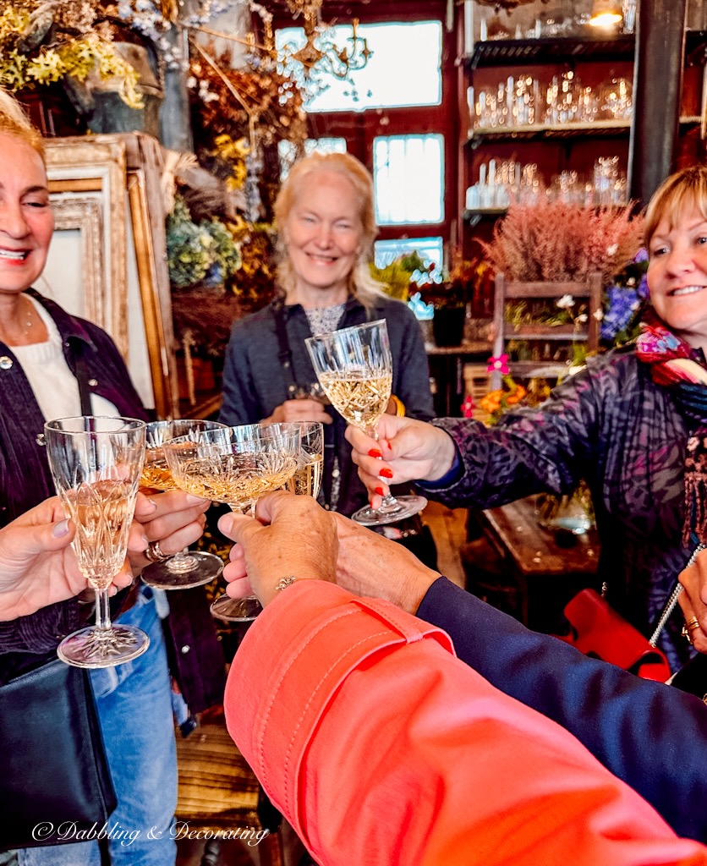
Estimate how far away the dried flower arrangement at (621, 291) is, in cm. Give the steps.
Edge pixels: (637, 252), (625, 344)
Actual size ≈ 33.6 cm
Size in the image = √((637 − 625)² + (344 − 252)²) = 93 px
Focal length ≈ 690 px
Distance from the camera = focal length × actual size ÷ size in the image = 690 × 33.6 ÷ 93 = 249.3 cm
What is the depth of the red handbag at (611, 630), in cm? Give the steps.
Edge pixels: (573, 598), (664, 682)
Actual size ≈ 21.6 cm
Size in the image = √((664 − 573)² + (682 − 598)²) = 124 px
Distance from the camera = focal length × actual size ÷ size in the image = 690 × 21.6 ÷ 124 = 120.2 cm
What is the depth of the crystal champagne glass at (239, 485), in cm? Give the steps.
Edge pixels: (235, 425), (234, 621)
Actual size ≈ 28.8 cm
Size in the image = √((235 − 234)² + (621 − 425)²) = 196 px
Distance from the camera = focal length × actual size ÷ size in the image = 690 × 28.8 ÷ 196 = 101.4 cm
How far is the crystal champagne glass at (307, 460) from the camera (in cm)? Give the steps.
Edge pixels: (314, 422), (302, 494)
Actual size ≈ 11.8 cm
Size in the image = √((314 − 302)² + (494 − 422)²) = 73 px
Distance from the camera = focal length × actual size ÷ size in the image = 690 × 11.8 ÷ 73 = 111.5 cm
